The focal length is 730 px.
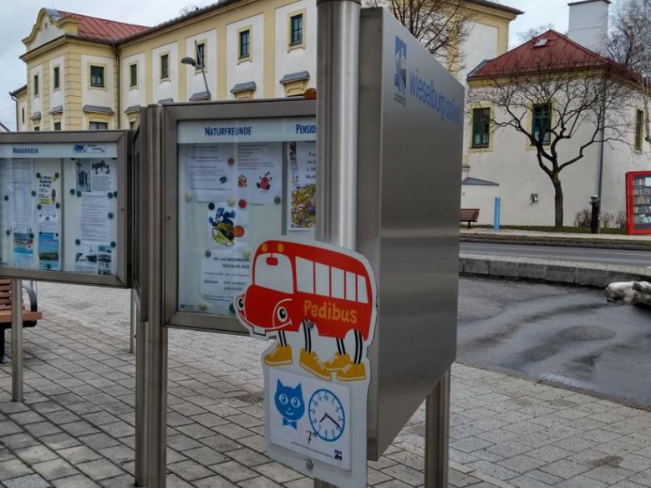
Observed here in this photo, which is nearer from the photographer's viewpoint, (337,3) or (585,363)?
(337,3)

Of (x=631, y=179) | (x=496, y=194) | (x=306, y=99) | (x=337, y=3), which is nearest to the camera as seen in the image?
(x=337, y=3)

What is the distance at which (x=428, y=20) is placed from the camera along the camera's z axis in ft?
97.7

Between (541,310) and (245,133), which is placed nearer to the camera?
(245,133)

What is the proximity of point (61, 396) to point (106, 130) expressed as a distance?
253 cm

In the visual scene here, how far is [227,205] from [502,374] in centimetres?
437

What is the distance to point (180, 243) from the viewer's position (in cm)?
332

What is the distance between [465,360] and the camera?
752cm

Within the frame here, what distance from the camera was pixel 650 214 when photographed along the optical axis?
28360mm

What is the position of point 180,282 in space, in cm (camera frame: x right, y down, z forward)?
(-66, 18, 332)

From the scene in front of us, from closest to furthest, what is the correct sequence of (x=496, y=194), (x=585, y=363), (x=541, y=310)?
(x=585, y=363), (x=541, y=310), (x=496, y=194)

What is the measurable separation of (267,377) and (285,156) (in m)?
1.26

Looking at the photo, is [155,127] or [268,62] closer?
[155,127]

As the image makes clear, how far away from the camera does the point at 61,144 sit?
4241mm

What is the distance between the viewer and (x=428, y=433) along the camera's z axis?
2.97m

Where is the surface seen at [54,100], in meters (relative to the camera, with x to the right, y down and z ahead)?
(-20.01, -10.59, 53.29)

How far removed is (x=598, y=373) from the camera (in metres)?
7.14

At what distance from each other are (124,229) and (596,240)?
23.1 metres

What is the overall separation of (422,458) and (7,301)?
164 inches

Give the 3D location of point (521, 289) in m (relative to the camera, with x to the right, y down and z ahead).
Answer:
(3.33, 0.78, 12.69)

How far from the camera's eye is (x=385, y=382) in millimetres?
1954

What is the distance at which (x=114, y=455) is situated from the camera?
4.39 m

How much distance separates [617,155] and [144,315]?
34.6m
